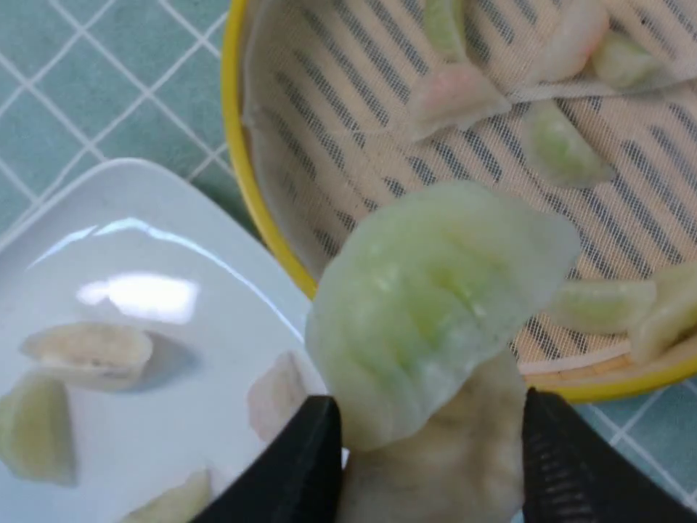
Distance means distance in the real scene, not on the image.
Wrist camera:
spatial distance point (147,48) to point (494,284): 29.4 centimeters.
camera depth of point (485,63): 29.0 centimeters.
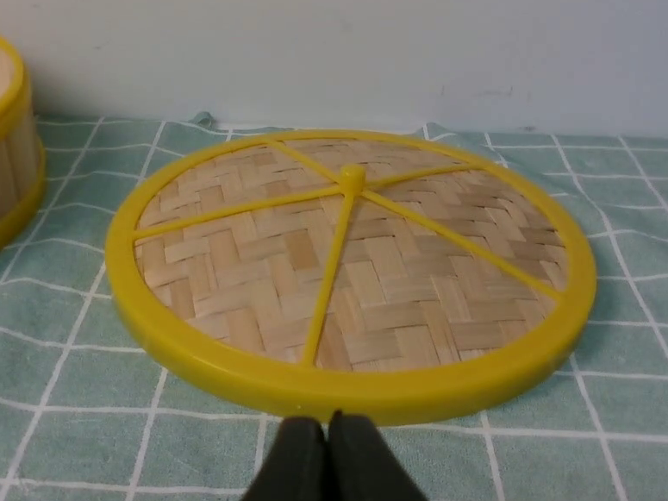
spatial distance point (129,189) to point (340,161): 13.0 centimeters.
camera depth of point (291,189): 42.2 centimeters.
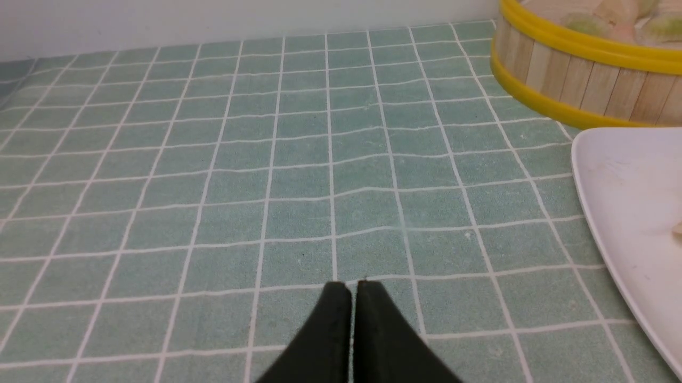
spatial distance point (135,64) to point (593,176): 46.2 centimeters.
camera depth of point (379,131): 40.3 centimeters.
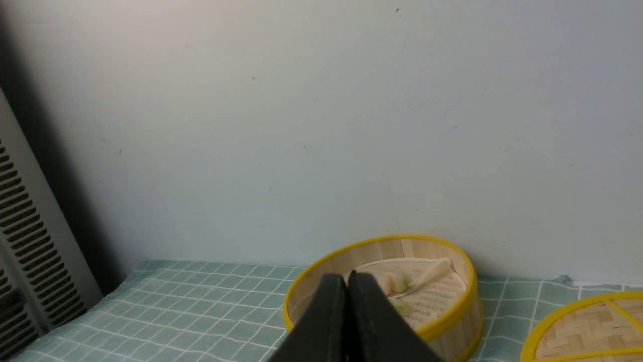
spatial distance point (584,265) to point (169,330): 65.2 centimeters.
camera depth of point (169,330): 78.2 centimeters.
